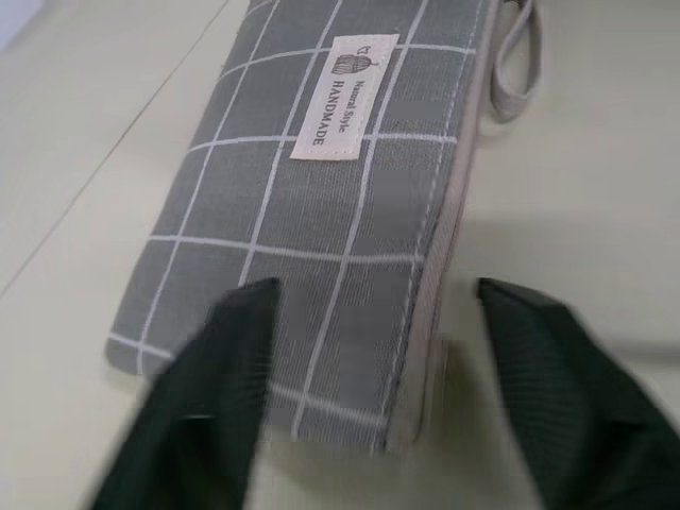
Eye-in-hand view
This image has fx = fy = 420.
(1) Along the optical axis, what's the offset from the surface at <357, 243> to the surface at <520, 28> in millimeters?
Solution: 29 millimetres
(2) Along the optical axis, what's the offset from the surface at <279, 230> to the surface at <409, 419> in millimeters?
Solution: -34 millimetres
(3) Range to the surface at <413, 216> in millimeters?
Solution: 115 millimetres
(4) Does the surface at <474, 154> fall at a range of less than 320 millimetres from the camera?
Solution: yes
